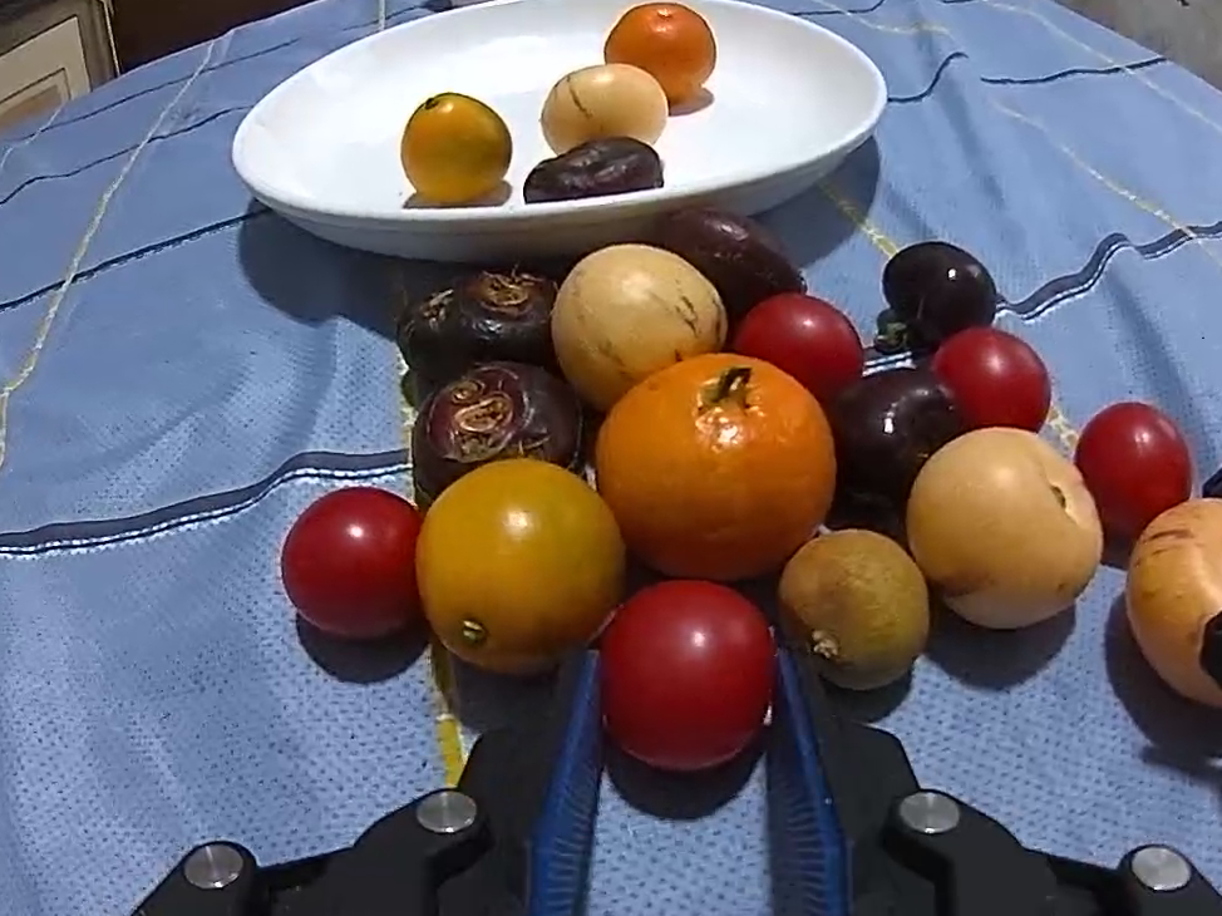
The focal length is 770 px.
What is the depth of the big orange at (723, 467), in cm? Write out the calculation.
True size ≈ 4.2 cm
Edges: (619, 523), (823, 414)
Size in the image = √((823 − 619)² + (523 − 414)²) = 231 px
Distance from the camera = focal length × true size ÷ size in the image = 770 × 4.2 ÷ 231 = 14.0 cm
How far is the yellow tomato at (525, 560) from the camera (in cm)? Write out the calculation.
True size ≈ 3.6 cm
Edges: (428, 620), (608, 509)
Size in the image = √((608 − 428)² + (620 − 509)²) = 211 px
Distance from the camera = focal length × true size ÷ size in the image = 770 × 3.6 ÷ 211 = 13.1 cm
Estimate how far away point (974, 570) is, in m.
0.13
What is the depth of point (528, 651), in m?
0.12
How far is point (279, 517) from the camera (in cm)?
16.3
